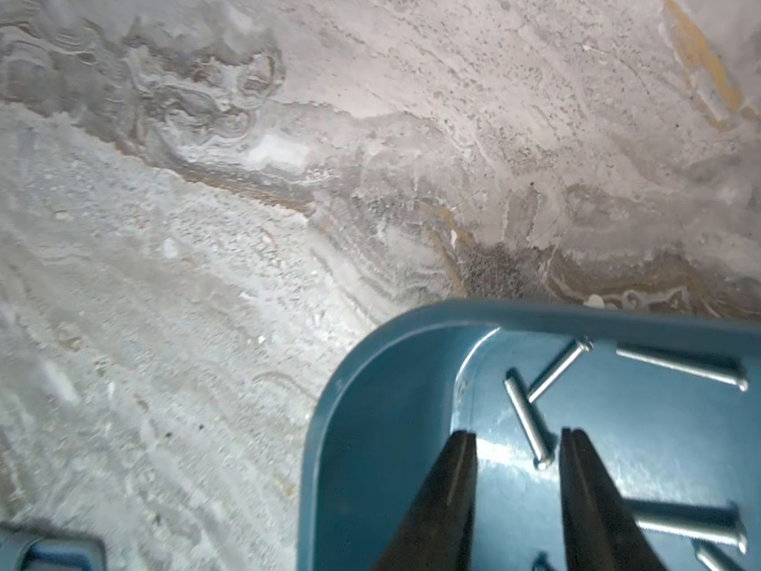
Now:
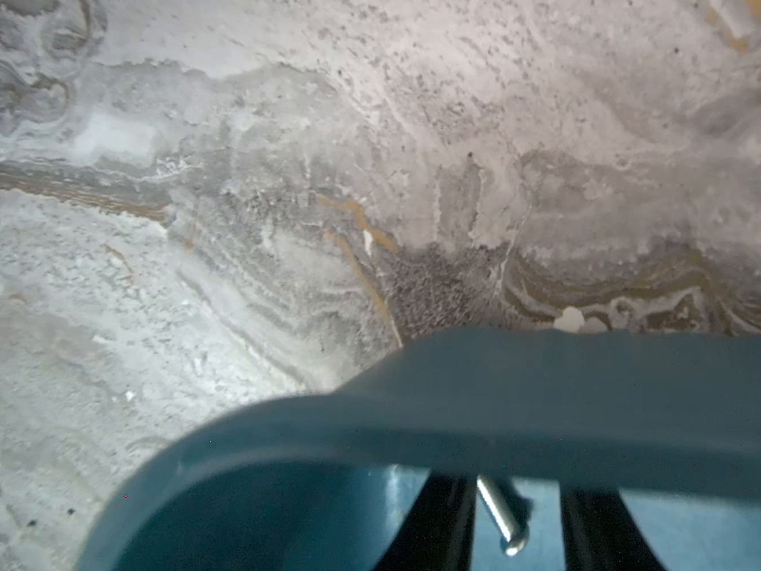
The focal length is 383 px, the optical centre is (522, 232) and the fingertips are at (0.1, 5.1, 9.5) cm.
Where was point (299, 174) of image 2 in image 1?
[409, 187]
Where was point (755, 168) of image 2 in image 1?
[727, 207]
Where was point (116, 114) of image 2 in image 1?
[283, 136]
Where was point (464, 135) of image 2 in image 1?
[528, 170]
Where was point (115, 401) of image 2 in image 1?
[249, 343]
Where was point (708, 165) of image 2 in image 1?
[695, 203]
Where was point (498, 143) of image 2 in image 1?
[552, 177]
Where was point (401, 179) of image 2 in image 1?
[482, 196]
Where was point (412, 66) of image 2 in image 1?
[496, 121]
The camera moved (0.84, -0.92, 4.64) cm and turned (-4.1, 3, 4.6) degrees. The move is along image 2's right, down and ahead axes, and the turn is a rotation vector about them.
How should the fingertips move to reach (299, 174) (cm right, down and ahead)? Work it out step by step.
Same point in image 1: (409, 187)
Lens distortion: small
Without the rotation = (409, 187) rotated by (4.1, -3, -4.6) degrees = (381, 168)
Parallax in x = 381 − 299 = 82 px
Pixels from centre = 381 − 522 = -141 px
Depth = (focal length × move right − pixels from centre × move ahead) / parallax = (383 × 0.84 − (-141) × 4.64) / 82 = (321.72 − (-654.24)) / 82 = 975.96 / 82 = 11.9 cm
Right of the camera = (x − centre x) × depth / focal length = (299 − 522) × 11.9 / 383 = -6.9 cm
Down from the camera = (y − centre y) × depth / focal length = (174 − 232) × 11.9 / 383 = -1.8 cm
From the fingertips = (right, down, depth) − fingertips = (-6.9, -1.8, 11.9) − (0.1, 5.1, 9.5) = (-7.0, -6.9, 2.4) cm
Between the fingers? no
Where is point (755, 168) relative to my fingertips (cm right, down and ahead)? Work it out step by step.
Same point in image 1: (727, 207)
Lens distortion: small
Without the rotation = (727, 207) rotated by (4.1, -3, -4.6) degrees = (700, 165)
Parallax in x = 700 − 755 = -55 px
Pixels from centre = 700 − 522 = 178 px
Depth = (focal length × move right − pixels from centre × move ahead) / parallax = (383 × 0.84 − 178 × 4.64) / (-55) = (321.72 − 825.92) / (-55) = -504.2 / (-55) = 9.2 cm
Right of the camera = (x − centre x) × depth / focal length = (755 − 522) × 9.2 / 383 = 5.6 cm
Down from the camera = (y − centre y) × depth / focal length = (168 − 232) × 9.2 / 383 = -1.5 cm
From the fingertips = (right, down, depth) − fingertips = (5.6, -1.5, 9.2) − (0.1, 5.1, 9.5) = (5.5, -6.6, -0.3) cm
Between the fingers? no
